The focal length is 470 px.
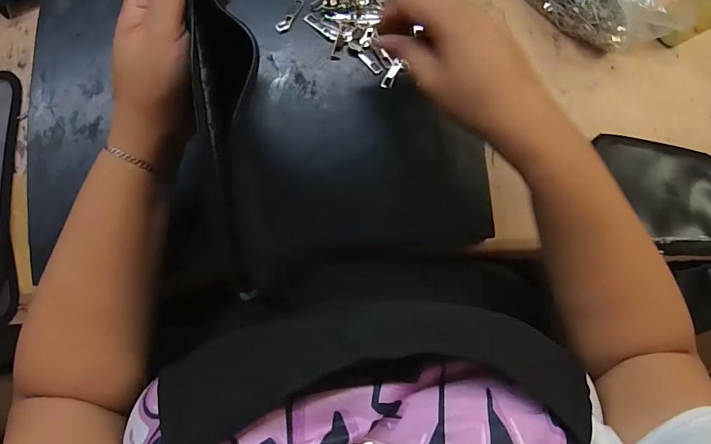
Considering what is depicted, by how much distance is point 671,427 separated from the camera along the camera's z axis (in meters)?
0.189

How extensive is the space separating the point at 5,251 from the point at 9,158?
9.0 centimetres

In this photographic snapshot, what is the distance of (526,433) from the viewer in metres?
0.191

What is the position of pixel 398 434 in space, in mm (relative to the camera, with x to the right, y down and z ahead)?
(21, 99, 202)

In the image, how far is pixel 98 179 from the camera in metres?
0.261

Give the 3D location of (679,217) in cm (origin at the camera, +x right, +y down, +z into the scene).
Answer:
(35.3, -1.9, 42.1)

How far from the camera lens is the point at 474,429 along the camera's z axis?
0.192m

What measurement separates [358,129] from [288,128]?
58 mm

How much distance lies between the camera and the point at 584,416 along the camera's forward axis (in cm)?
20.7

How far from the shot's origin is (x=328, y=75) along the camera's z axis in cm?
37.8

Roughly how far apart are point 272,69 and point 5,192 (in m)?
0.279

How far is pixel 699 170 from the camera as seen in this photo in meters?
0.438

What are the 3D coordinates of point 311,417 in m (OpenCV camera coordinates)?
(-0.020, 0.089, 0.199)

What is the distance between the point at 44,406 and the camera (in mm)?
234

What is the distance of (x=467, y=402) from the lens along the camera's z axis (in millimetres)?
203
